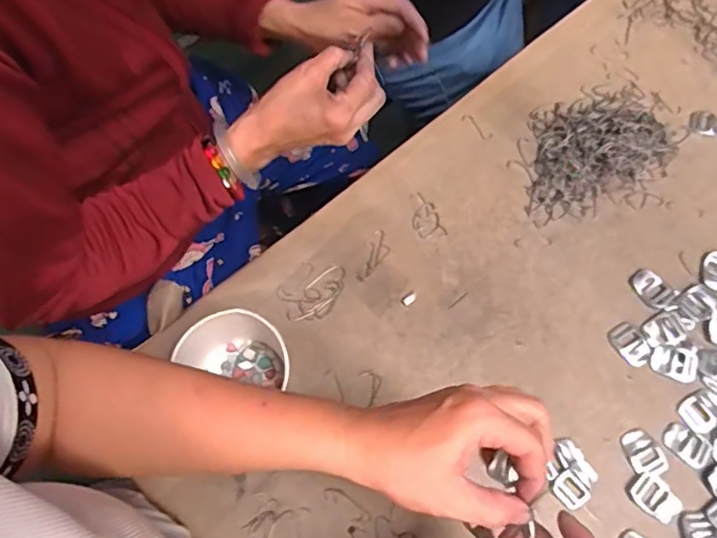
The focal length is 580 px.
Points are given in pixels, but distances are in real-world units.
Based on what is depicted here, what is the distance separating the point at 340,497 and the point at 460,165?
35.0 centimetres

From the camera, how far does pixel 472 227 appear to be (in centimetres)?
59.4

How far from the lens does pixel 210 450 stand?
1.095 feet

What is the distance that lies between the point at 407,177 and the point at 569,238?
17.6 cm

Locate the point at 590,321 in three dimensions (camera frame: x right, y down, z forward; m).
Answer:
(0.220, 0.050, 0.553)

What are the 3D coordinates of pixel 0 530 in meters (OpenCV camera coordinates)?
(-0.132, 0.096, 0.214)

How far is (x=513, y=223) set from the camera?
1.947 ft

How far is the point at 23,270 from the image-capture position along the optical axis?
393 mm

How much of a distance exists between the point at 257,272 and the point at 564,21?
47.5 cm

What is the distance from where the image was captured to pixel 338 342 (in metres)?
0.543

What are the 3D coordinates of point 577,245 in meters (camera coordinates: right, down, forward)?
(0.220, -0.023, 0.583)

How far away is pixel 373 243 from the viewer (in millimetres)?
578

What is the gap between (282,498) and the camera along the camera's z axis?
1.612ft

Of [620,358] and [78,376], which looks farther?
[620,358]

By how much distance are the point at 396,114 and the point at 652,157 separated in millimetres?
369

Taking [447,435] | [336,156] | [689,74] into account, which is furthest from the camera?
[336,156]

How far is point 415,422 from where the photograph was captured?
33.1 cm

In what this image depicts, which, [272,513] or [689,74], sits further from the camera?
[689,74]

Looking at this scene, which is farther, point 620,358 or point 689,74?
point 689,74

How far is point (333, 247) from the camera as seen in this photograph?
1.902 ft

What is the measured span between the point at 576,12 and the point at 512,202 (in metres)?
0.280

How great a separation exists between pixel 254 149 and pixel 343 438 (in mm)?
257

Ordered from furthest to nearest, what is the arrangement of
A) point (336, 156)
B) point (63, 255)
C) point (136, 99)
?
point (336, 156)
point (136, 99)
point (63, 255)
